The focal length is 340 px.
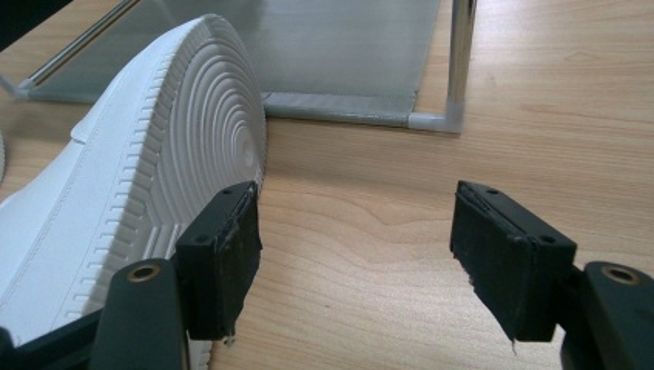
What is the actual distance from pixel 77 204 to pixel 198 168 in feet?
0.164

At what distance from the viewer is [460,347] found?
0.504 ft

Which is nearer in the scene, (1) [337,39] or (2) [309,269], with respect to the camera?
(2) [309,269]

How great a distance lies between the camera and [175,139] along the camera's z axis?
0.146 meters

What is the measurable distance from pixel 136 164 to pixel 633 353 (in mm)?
143

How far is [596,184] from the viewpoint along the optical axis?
186mm

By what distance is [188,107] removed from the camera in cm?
15.6

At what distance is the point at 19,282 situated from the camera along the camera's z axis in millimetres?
112

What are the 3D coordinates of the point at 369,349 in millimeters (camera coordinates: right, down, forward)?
(21, 79, 161)

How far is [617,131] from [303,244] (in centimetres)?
20.3

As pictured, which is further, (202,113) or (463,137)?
(463,137)

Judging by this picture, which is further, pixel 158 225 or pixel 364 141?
pixel 364 141

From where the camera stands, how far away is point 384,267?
183 mm

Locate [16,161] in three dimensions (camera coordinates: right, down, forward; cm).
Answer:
(-29.5, -2.2, 31.7)

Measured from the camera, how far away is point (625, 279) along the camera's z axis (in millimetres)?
62

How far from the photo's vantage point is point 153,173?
133mm

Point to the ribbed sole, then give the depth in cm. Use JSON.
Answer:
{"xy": [178, 154], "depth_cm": 14.7}

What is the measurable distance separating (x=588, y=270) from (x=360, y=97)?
0.218 metres
